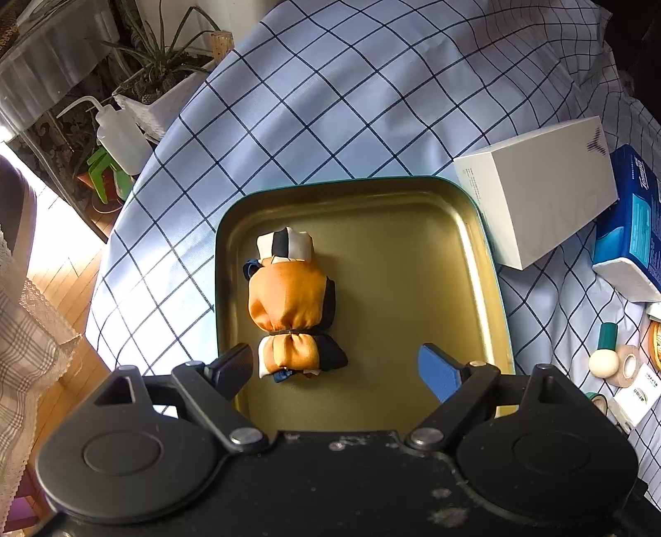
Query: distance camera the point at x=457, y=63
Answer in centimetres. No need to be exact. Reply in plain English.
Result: It's 22 centimeters away.
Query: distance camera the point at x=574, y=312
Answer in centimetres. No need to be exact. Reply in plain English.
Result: It's 25 centimeters away.
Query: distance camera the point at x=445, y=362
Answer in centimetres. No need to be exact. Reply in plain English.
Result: It's 11 centimeters away.
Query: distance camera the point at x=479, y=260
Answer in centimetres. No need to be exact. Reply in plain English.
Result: It's 23 centimeters away.
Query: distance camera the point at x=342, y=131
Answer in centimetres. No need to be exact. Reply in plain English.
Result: It's 24 centimeters away.
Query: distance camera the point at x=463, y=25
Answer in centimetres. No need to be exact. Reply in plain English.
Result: It's 21 centimeters away.
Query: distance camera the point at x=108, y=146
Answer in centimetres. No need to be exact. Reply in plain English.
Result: About 34 centimeters from the camera.
